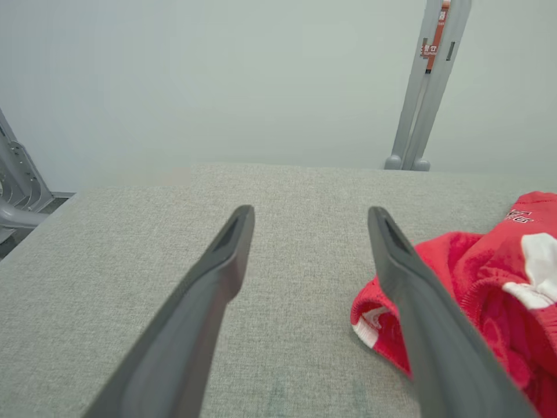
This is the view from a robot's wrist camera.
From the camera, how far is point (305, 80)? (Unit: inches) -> About 23.8 inches
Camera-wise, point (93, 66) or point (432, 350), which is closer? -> Point (432, 350)
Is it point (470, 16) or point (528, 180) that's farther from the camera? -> Point (470, 16)
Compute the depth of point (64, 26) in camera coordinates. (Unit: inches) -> About 23.3 inches
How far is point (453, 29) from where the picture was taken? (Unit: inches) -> About 19.8 inches
